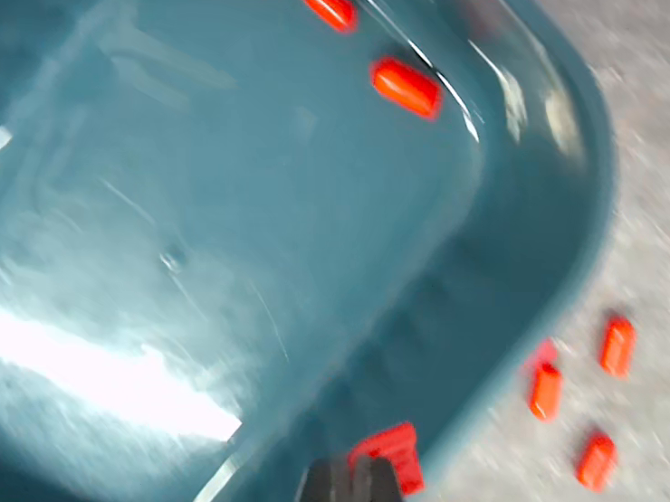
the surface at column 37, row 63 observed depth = 18.5 centimeters
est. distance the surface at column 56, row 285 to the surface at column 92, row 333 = 2.0 centimeters
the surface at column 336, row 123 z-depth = 20.5 centimeters
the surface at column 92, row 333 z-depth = 21.4 centimeters
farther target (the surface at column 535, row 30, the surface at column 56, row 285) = The surface at column 56, row 285
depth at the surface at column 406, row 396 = 20.0 centimeters
